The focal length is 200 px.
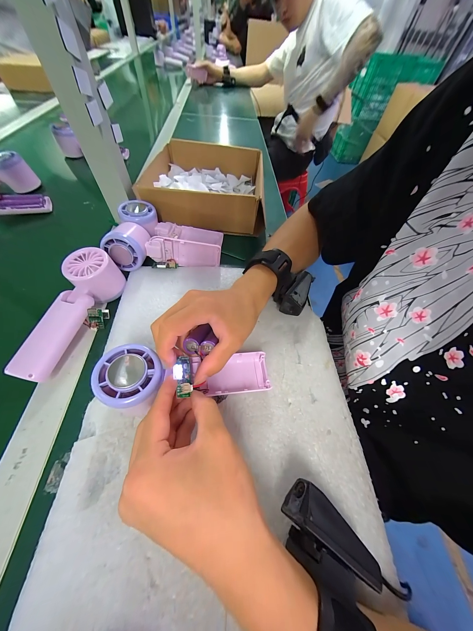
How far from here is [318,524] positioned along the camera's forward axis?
14.2 centimetres

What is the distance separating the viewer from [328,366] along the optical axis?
251mm

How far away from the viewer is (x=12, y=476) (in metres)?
0.185

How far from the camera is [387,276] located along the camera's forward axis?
19.5 centimetres

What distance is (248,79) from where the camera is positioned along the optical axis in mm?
1074

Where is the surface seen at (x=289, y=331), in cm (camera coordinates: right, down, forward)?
(7.1, 2.2, 27.6)

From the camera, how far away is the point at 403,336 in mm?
202

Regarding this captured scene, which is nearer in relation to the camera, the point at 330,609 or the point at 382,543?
the point at 330,609

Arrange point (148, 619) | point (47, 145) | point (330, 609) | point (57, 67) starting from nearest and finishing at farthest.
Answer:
point (330, 609), point (148, 619), point (57, 67), point (47, 145)

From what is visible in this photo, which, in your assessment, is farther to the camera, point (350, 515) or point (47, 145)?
point (47, 145)

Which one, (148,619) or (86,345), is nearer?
(148,619)

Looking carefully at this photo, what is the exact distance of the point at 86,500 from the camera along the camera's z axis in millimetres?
172

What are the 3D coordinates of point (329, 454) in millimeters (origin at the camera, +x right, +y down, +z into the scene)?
(92, 138, 201)

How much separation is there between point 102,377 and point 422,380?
29.8 centimetres

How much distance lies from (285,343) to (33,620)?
0.954ft

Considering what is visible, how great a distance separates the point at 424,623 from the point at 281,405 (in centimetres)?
97.8

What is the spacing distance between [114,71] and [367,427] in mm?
1849

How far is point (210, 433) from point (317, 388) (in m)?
0.146

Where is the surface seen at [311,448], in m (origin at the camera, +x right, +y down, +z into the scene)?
(0.075, 0.133, 0.204)

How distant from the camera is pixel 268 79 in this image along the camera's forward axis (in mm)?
1124

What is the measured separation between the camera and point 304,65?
0.911m

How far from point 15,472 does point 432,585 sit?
3.745ft

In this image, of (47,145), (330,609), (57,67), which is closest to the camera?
(330,609)
